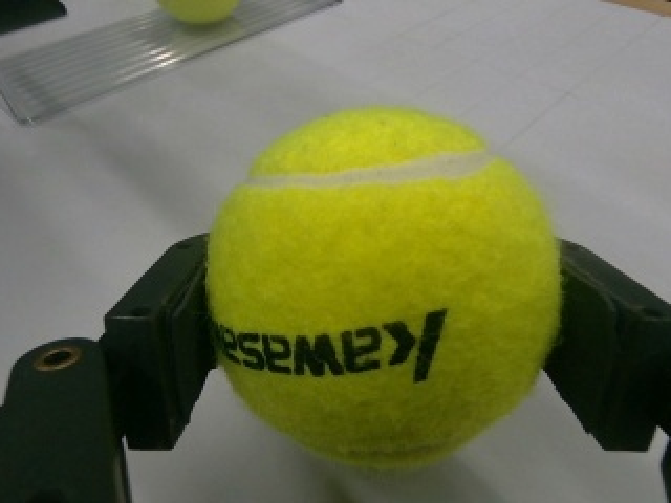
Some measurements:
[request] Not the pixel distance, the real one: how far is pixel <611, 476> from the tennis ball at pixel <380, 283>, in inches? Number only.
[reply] 4
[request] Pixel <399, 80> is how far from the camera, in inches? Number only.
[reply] 10
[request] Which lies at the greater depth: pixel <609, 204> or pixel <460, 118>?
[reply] pixel <460, 118>
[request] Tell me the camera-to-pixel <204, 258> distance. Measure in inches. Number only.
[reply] 3
